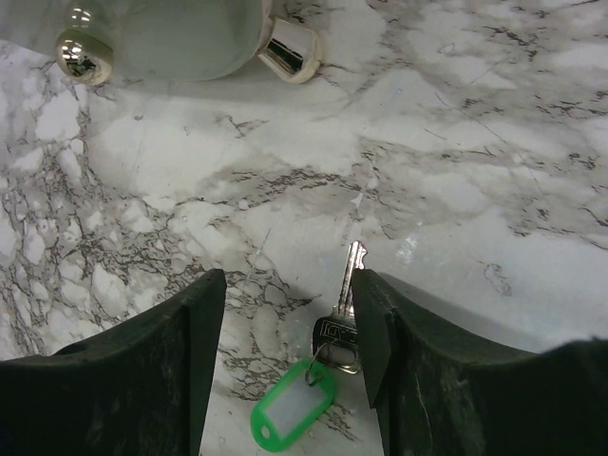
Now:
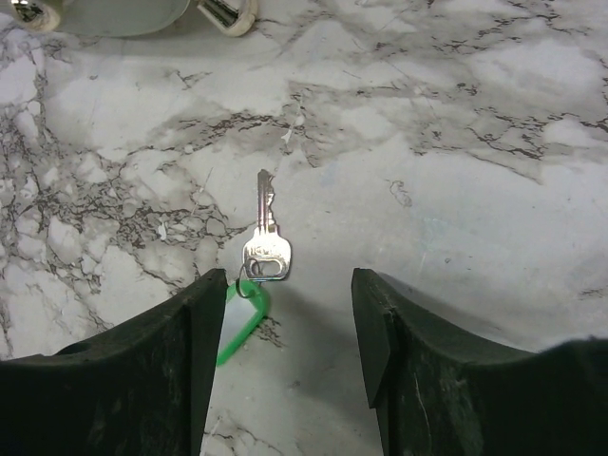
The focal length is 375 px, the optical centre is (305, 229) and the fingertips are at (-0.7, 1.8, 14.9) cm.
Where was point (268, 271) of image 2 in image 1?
[339, 357]
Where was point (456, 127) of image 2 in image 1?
[568, 206]
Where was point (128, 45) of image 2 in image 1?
[175, 84]
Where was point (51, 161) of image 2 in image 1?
[95, 204]
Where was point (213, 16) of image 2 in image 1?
[272, 62]
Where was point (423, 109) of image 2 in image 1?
[525, 182]
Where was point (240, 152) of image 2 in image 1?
[303, 213]
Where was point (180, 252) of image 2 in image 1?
[236, 318]
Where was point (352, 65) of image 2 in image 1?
[436, 123]
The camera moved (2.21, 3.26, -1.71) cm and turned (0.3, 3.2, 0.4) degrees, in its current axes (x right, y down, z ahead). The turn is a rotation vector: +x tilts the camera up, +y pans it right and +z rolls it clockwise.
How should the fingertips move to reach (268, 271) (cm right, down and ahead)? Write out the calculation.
In image 1: (339, 357)
Lens distortion: small
Corrected for the turn = (339, 357) rotated by (-0.3, -3.2, -0.4) degrees = (319, 359)
Shift in y = 359 - 271 = 88 px
Pixels from centre = 359 - 229 = 130 px
Depth = (focal length * move down - pixels from centre * move ahead) / shift = (375 * 3.26 - 130 * (-1.71)) / 88 = (1222.5 - (-222.3)) / 88 = 1444.8 / 88 = 16.4 cm
Right of the camera = (x - centre x) * depth / focal length = (268 - 305) * 16.4 / 375 = -1.6 cm
Down from the camera = (y - centre y) * depth / focal length = (271 - 229) * 16.4 / 375 = 1.8 cm
From the fingertips = (right, down, depth) - fingertips = (-1.6, 1.8, 16.4) - (-0.7, 1.8, 14.9) = (-0.9, 0.0, 1.5) cm
Between the fingers? maybe
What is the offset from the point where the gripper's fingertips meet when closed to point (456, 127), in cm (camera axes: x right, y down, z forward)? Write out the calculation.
In image 1: (568, 206)
Lens distortion: small
Corrected for the turn = (568, 206) rotated by (-0.3, -3.2, -0.4) degrees = (538, 207)
Shift in x = 538 - 456 = 82 px
Pixels from centre = 538 - 305 = 233 px
Depth = (focal length * move right - pixels from centre * move ahead) / shift = (375 * 2.21 - 233 * (-1.71)) / 82 = (828.75 - (-398.43)) / 82 = 1227.18 / 82 = 15.0 cm
Right of the camera = (x - centre x) * depth / focal length = (456 - 305) * 15.0 / 375 = 6.0 cm
Down from the camera = (y - centre y) * depth / focal length = (127 - 229) * 15.0 / 375 = -4.1 cm
From the fingertips = (right, down, depth) - fingertips = (6.0, -4.1, 15.0) - (-0.7, 1.8, 14.9) = (6.7, -5.9, 0.1) cm
Between the fingers? no
